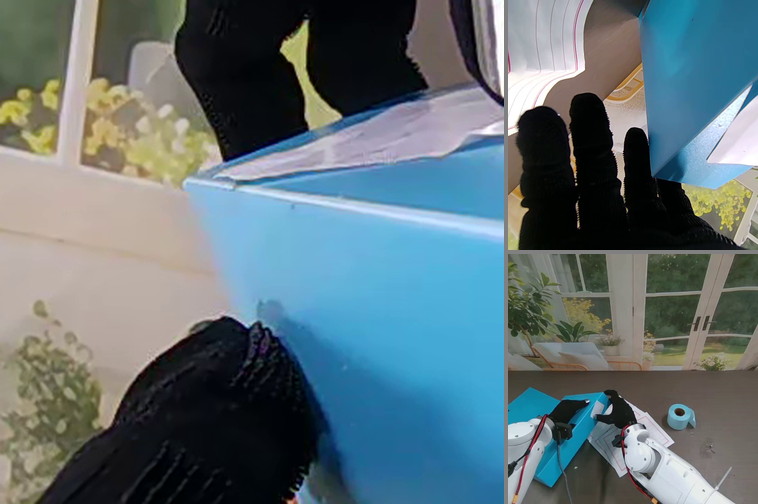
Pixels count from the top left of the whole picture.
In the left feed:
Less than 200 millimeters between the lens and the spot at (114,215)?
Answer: Nope
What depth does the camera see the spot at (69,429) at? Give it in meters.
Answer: 0.451
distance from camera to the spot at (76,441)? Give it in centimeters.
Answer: 45.0
